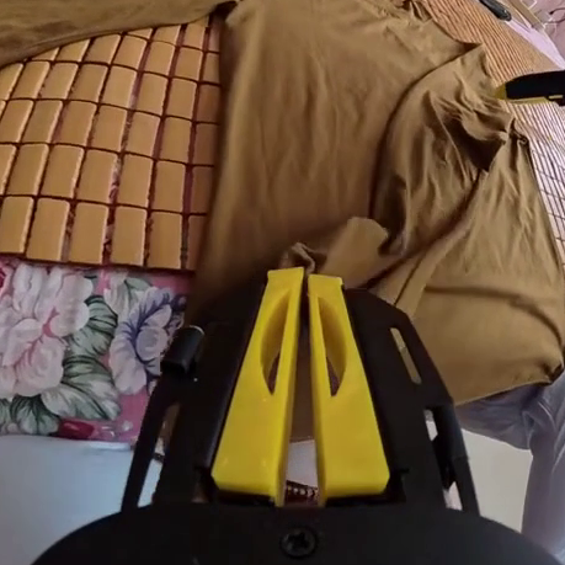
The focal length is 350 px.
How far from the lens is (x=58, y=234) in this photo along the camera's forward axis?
187 mm

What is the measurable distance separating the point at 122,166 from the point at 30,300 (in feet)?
0.349

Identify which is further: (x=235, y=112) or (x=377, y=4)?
(x=377, y=4)

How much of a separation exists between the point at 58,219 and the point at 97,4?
22.3cm

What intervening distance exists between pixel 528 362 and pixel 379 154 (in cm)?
29.9

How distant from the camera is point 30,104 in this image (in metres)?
0.198

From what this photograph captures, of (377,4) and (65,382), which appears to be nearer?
(65,382)

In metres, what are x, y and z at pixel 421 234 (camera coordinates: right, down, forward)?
(0.127, -0.044, 0.299)

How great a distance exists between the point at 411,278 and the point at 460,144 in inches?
8.54

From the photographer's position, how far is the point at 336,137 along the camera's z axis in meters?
0.293

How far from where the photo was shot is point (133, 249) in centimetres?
20.7

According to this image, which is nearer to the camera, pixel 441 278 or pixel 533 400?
pixel 441 278

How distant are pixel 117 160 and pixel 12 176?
0.243ft

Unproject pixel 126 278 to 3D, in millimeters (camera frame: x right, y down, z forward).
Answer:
(-97, -2, 203)

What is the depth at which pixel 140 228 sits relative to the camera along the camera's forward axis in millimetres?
213

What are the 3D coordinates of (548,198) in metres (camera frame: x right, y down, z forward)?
(0.422, -0.132, 0.440)

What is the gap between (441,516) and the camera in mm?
48

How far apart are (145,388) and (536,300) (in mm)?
415

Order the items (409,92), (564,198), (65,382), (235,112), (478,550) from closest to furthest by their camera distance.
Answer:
1. (478,550)
2. (65,382)
3. (235,112)
4. (409,92)
5. (564,198)

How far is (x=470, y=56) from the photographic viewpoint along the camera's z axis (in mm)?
457

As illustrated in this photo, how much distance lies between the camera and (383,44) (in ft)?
1.254

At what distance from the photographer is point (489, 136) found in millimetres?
380

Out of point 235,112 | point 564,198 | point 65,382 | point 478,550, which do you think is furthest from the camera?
point 564,198
